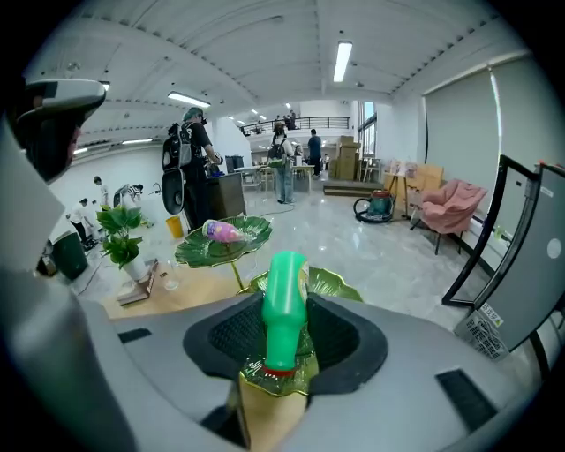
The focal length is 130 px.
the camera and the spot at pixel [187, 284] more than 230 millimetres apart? Yes
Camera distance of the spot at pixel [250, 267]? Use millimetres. 1178
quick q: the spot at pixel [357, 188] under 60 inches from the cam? No
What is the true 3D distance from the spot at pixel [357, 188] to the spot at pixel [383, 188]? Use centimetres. 83.8
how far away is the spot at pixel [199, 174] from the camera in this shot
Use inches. 48.0
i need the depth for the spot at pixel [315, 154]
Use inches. 159.1
